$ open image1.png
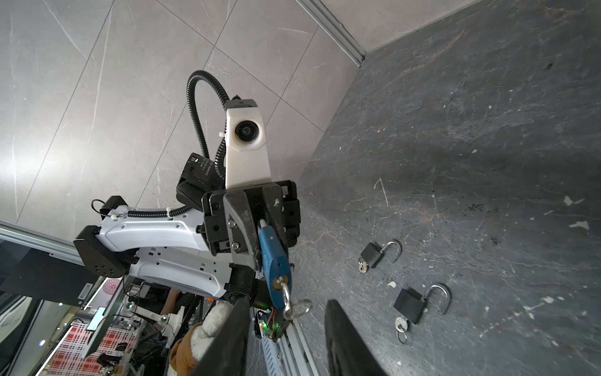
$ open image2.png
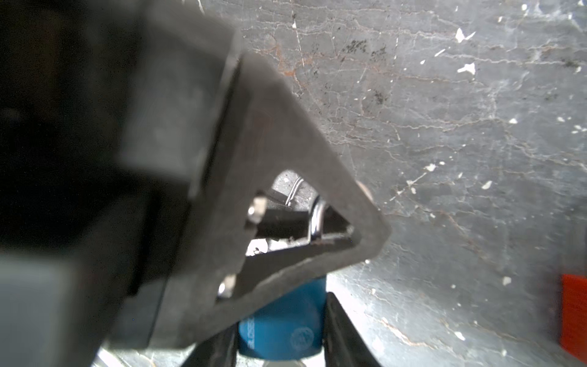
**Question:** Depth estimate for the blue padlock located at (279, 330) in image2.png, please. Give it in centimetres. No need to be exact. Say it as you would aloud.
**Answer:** Eight centimetres.

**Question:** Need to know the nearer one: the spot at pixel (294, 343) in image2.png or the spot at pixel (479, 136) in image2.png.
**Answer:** The spot at pixel (294, 343) in image2.png.

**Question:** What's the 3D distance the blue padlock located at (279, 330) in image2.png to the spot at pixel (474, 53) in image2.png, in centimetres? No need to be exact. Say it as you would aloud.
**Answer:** Twenty-one centimetres.

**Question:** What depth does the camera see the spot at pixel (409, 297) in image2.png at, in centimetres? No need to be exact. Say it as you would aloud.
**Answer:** Fifteen centimetres.

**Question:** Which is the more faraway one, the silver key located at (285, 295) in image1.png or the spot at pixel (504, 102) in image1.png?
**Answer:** The spot at pixel (504, 102) in image1.png.

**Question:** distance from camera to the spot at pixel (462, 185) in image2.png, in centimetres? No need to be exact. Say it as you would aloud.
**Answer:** Fifteen centimetres.

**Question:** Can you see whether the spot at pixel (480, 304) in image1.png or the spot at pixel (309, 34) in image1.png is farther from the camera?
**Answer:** The spot at pixel (309, 34) in image1.png.

